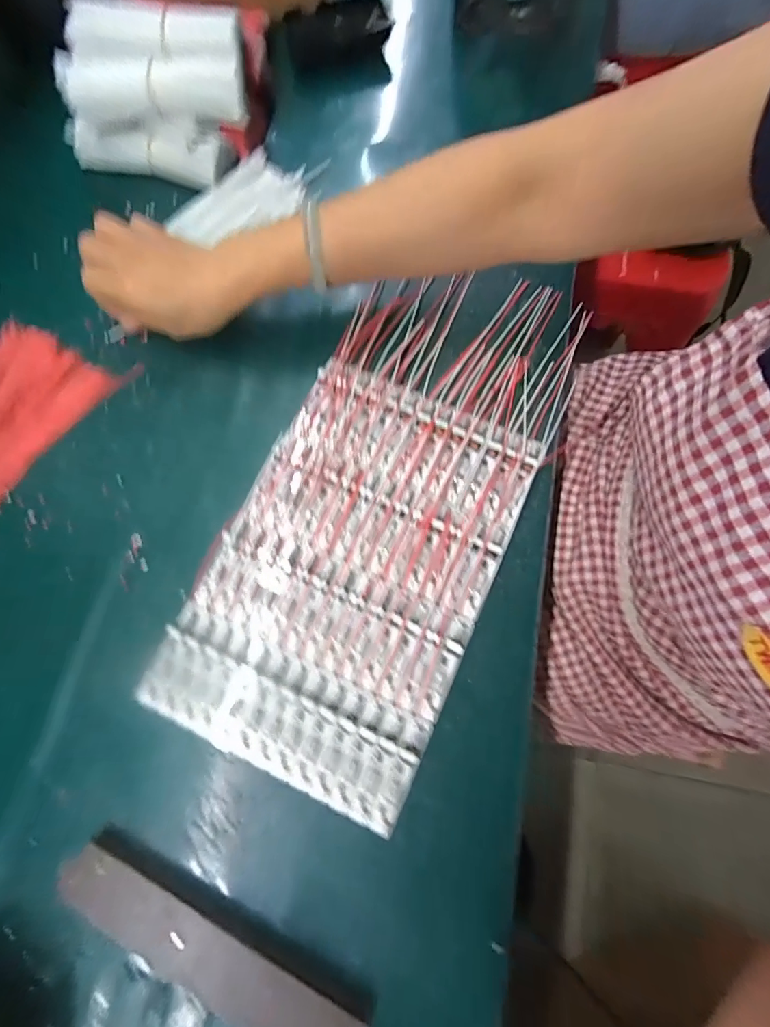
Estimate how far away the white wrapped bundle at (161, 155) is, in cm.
42.1
